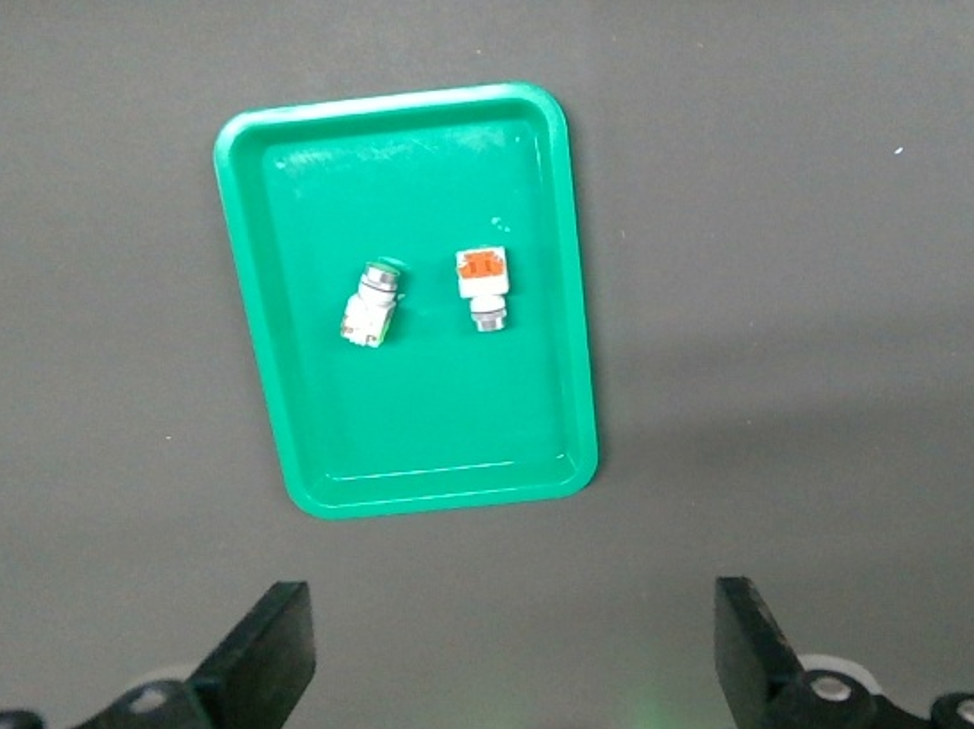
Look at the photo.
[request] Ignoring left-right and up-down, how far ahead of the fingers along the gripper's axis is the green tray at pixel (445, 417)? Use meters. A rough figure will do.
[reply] approximately 0.43 m
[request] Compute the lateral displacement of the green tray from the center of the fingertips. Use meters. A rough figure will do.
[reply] left by 0.09 m
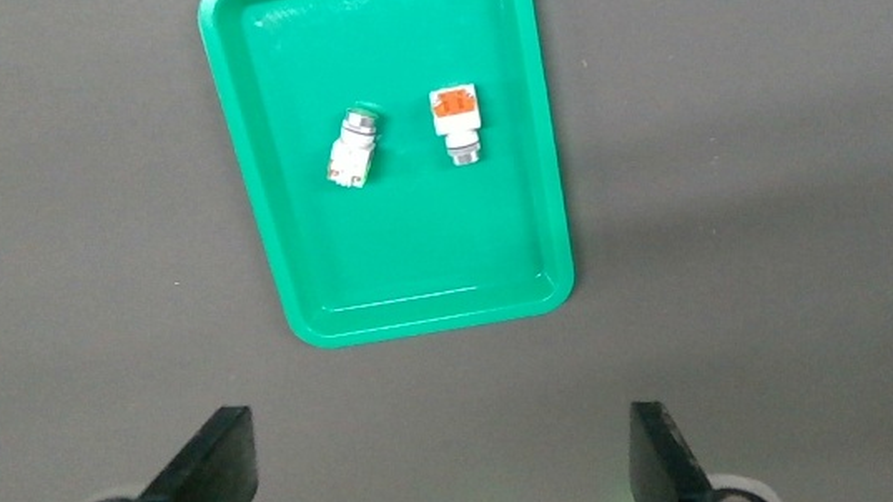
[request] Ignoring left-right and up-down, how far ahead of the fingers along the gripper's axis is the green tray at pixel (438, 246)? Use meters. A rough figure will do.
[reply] approximately 0.43 m
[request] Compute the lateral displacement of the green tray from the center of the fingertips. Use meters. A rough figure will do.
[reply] left by 0.03 m
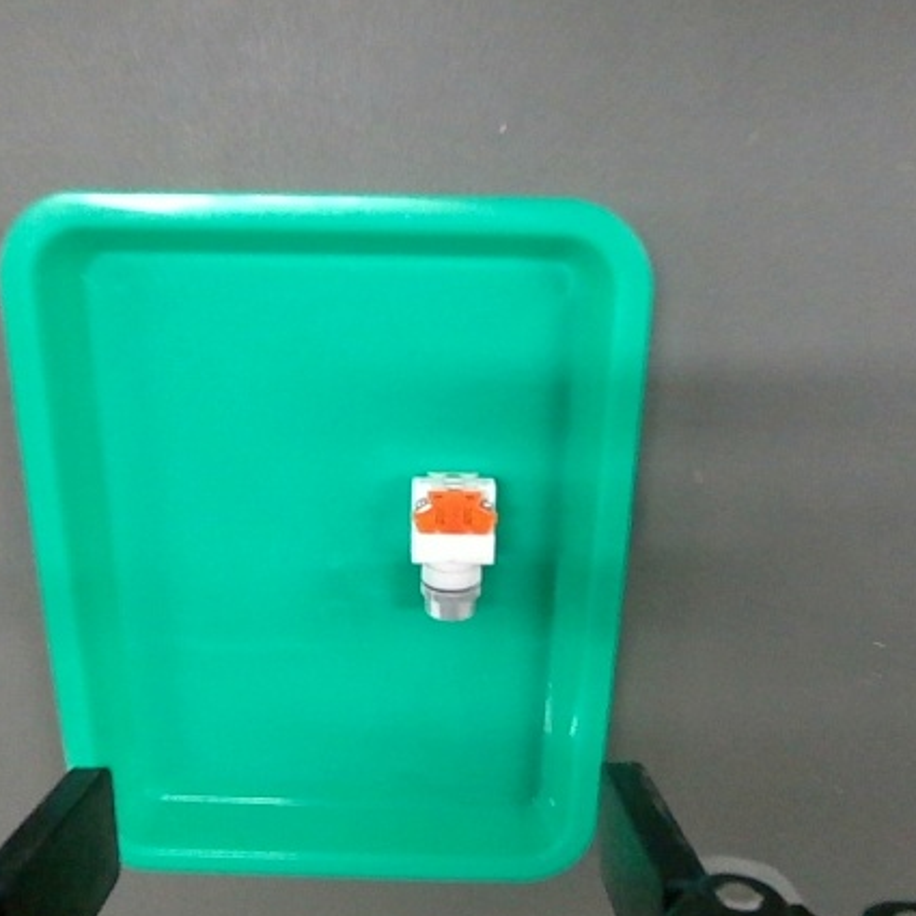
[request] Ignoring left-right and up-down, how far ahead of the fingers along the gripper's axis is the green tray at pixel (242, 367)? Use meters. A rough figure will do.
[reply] approximately 0.22 m
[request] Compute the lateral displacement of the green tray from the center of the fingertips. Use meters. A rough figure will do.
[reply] left by 0.07 m
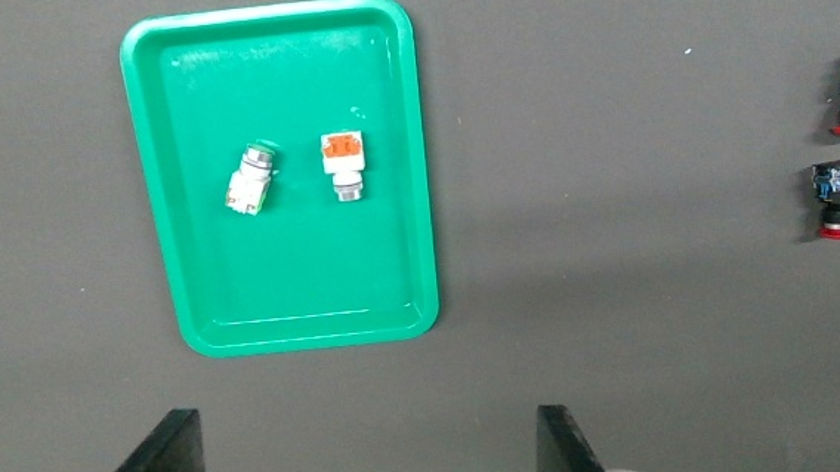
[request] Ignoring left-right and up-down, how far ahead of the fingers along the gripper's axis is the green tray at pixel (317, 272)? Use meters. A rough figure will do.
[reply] approximately 0.43 m
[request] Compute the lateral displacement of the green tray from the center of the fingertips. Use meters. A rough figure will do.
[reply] left by 0.08 m
